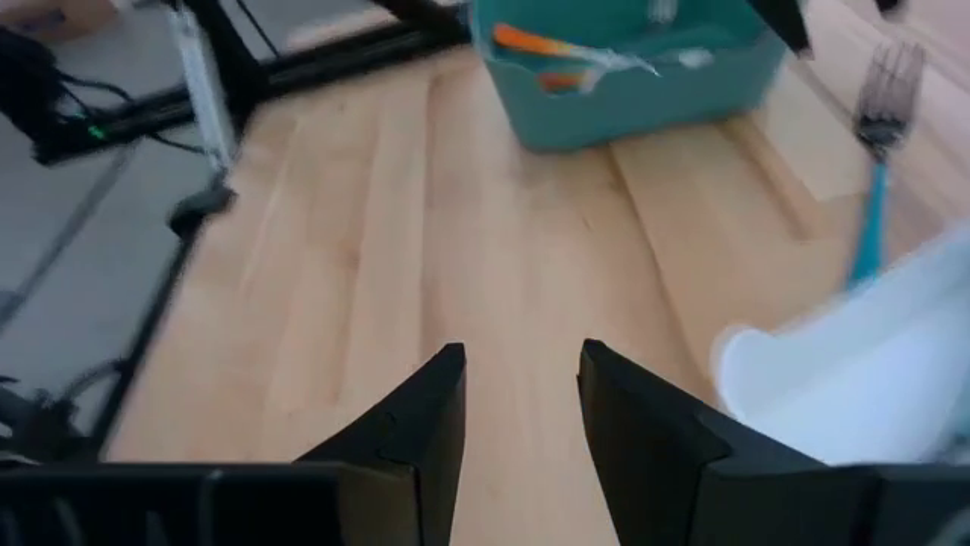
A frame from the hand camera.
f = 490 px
> Forward gap along the approach axis between gripper tips and the blue-handled utensil, in cm? Roughly is fine.
24
> Forward gap along the approach axis between gripper tips and the blue handle seen at (867, 264), in cm? Roughly is fine.
13
> Forward gap along the approach axis between gripper tips and the white tray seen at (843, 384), in cm? Roughly is fine.
8
> Forward gap along the approach axis between gripper tips and the orange handle seen at (513, 38), in cm? Roughly is fine.
33
> What up/down adjustment of the end effector, in its own frame, centers it on the orange handle seen at (513, 38), in cm? Roughly is fine.
up: 9
> So is the blue-handled utensil left of the fingers, or right of them?
right
> In the wrist camera image, what side-to-side and up-down translation aligns the tool tip with the white tray, in cm? Roughly is fine.
right: 14, then down: 6
